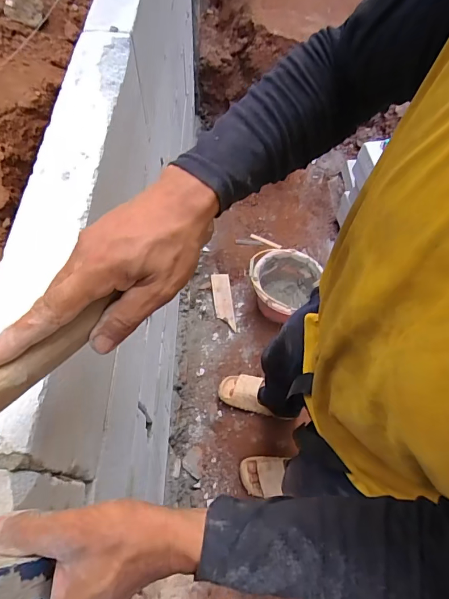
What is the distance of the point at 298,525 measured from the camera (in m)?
0.30

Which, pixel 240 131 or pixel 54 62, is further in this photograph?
pixel 54 62

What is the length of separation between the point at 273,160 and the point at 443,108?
0.14 metres

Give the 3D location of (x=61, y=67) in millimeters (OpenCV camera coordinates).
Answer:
(-510, -723, 1214)

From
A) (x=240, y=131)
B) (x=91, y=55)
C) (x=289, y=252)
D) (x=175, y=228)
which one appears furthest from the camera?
(x=289, y=252)

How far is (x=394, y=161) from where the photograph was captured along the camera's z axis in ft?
0.92

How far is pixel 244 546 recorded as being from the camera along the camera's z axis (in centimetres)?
28.7

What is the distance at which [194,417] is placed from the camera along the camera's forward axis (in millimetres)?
1385

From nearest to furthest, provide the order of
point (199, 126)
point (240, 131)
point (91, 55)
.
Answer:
point (240, 131) → point (91, 55) → point (199, 126)

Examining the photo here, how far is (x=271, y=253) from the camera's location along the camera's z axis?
1527 mm

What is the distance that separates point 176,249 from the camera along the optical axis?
288mm

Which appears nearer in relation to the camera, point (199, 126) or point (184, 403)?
point (184, 403)

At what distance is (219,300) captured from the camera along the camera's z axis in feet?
5.38

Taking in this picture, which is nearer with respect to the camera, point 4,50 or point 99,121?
point 99,121

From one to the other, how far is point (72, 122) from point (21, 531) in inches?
17.47

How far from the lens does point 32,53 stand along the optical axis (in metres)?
1.22

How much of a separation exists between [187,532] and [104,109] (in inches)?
19.36

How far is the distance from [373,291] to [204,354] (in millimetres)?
1259

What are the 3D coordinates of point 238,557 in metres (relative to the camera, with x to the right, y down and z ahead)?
(0.011, 0.189, 0.284)

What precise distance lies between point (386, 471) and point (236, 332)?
1226 mm

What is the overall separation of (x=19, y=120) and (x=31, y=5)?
0.46 meters

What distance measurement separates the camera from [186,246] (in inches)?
11.57

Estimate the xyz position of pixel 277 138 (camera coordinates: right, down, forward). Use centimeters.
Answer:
(4.5, -13.7, 33.1)
